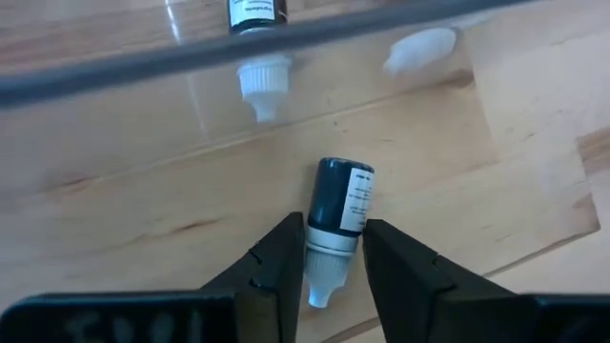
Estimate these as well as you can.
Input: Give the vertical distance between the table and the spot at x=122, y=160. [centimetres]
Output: About 0.0 cm
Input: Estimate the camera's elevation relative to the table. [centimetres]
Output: About 10.7 cm
